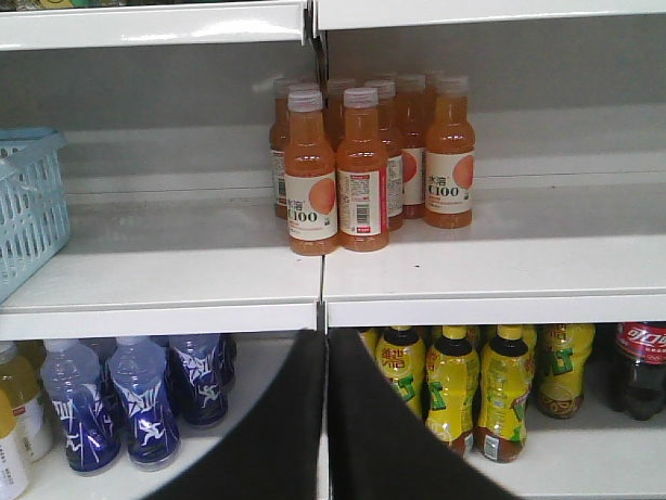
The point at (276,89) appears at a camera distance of 76 cm.
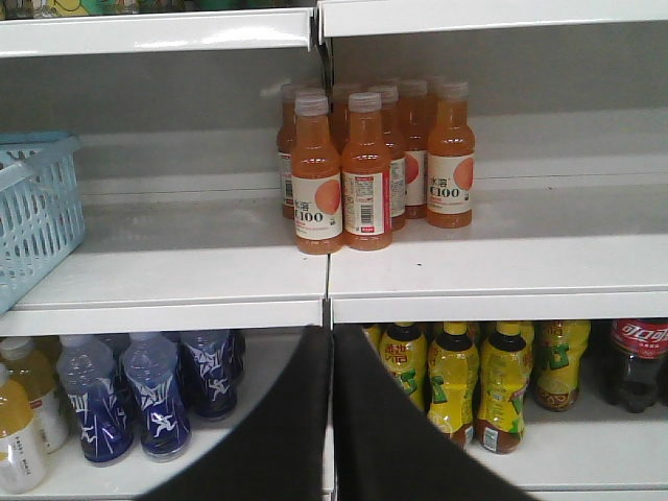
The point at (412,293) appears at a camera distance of 59 cm.
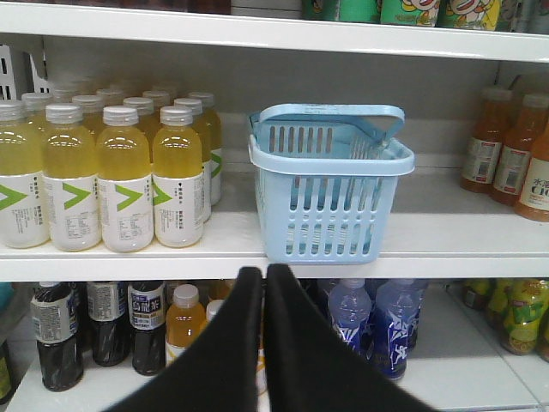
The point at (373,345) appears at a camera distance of 77 cm.
